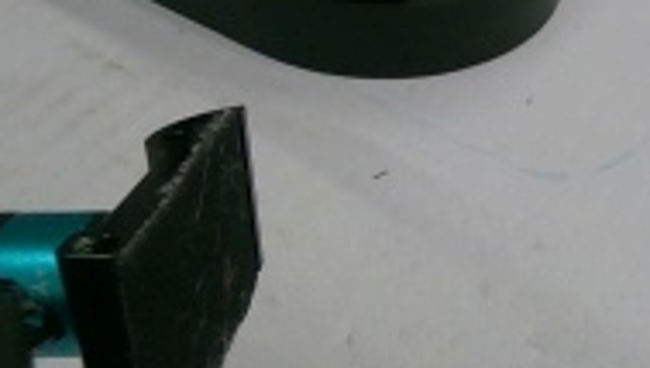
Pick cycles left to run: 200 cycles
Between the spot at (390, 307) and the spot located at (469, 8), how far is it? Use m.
roughly 0.106 m
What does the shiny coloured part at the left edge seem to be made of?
Anodised metal, it seems
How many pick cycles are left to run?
There are 200 cycles left to run.
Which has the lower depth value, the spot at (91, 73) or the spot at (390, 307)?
the spot at (390, 307)
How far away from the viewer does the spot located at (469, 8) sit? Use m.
roughly 0.241 m
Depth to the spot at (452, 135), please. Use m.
roughly 0.237 m
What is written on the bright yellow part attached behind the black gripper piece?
That part is teal, with no visible writing.
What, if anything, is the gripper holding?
The gripper doesn't appear to be holding anything.
